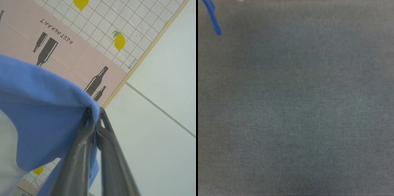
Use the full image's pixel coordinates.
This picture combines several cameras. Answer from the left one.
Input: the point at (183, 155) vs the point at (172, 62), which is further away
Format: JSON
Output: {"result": "point at (183, 155)"}
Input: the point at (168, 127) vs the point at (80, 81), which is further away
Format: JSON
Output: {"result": "point at (168, 127)"}
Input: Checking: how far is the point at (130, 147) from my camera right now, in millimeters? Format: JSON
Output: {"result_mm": 923}
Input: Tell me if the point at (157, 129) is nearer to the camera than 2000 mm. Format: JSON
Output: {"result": true}
